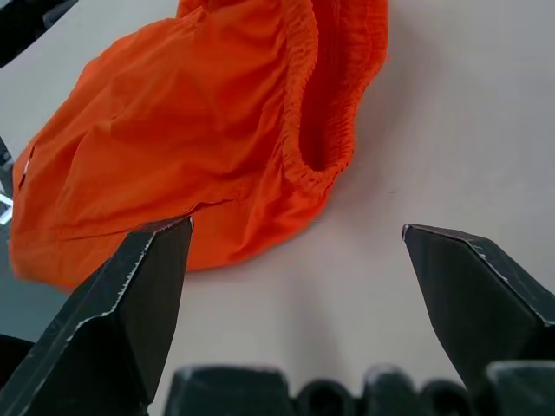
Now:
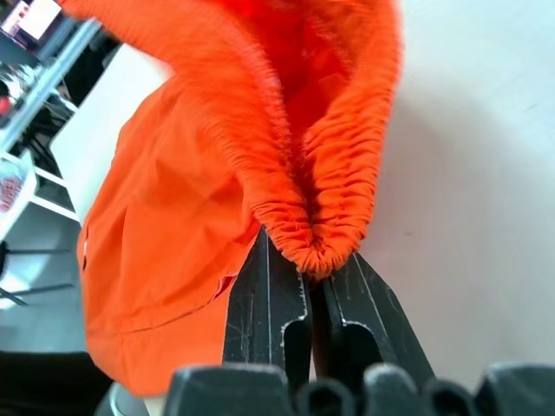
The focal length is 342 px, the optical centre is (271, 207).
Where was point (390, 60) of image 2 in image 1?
moved
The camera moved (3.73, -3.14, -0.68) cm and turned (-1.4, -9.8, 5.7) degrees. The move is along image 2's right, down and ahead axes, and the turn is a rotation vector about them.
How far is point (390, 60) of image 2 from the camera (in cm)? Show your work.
In image 1: it moved, so can't triangulate
Estimated depth ≈ 7.6 cm
